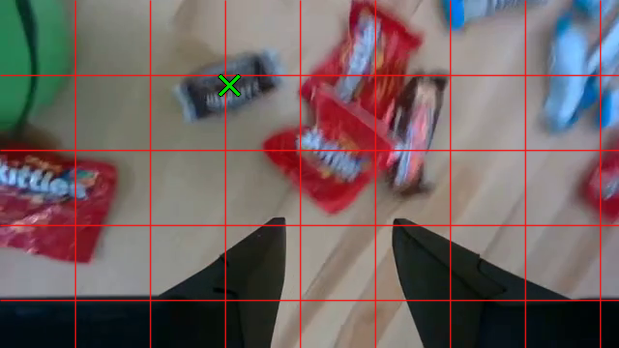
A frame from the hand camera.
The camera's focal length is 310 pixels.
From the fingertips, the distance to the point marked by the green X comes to 0.128 m.
